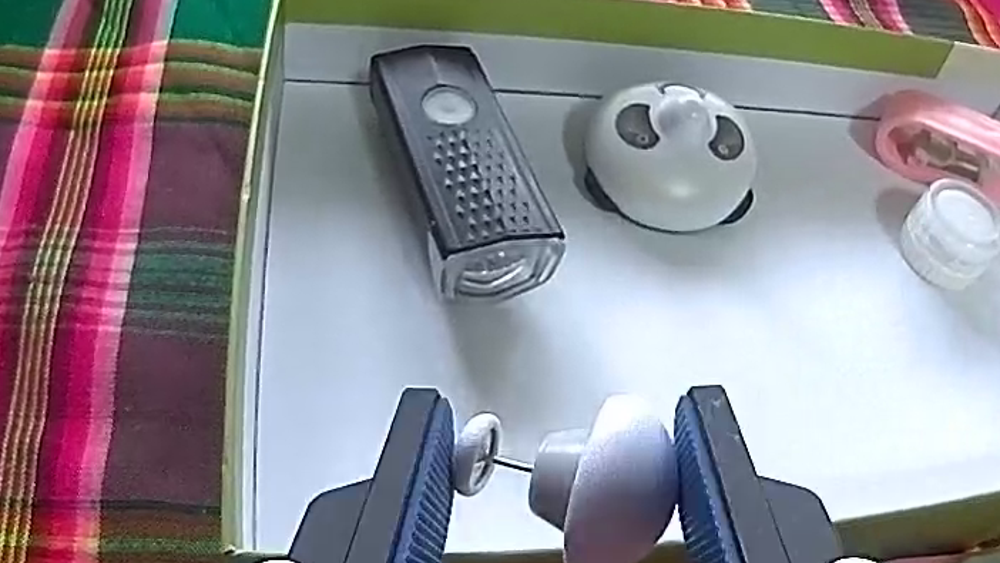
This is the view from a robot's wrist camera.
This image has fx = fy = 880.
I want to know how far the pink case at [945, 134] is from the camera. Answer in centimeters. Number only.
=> 24.3
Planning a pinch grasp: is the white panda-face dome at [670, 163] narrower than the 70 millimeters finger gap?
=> Yes
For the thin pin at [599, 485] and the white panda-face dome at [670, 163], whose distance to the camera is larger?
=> white panda-face dome
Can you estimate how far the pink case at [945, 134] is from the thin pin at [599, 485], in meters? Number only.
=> 0.183
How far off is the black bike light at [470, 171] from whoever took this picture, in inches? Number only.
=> 7.4
